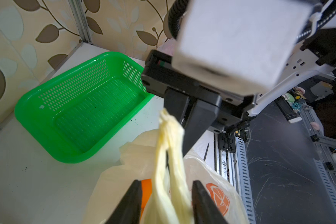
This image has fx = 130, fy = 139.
What side-to-side motion aligns the claw with the green basket at (30, 127)?
=> Left: 0.356m.
